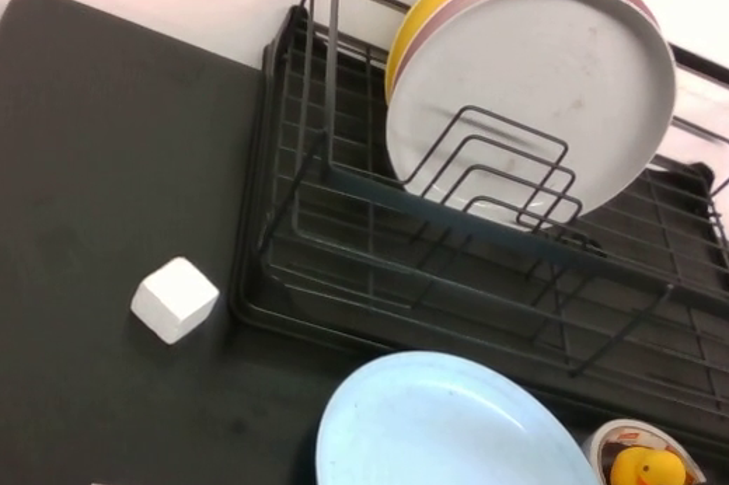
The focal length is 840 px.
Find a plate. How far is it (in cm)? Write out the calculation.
Position in the image: (576, 69)
Edges: (389, 110), (672, 110)
Apparent size = 672 - 389 = 283 px
Actual size: about 18.8 cm
Depth = focal length * actual size / apparent size = 840 * 18.8 / 283 = 55.8 cm
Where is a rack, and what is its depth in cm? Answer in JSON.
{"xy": [614, 311], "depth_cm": 67.0}
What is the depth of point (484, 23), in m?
0.541
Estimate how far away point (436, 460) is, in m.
0.522
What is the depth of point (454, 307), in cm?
59.5
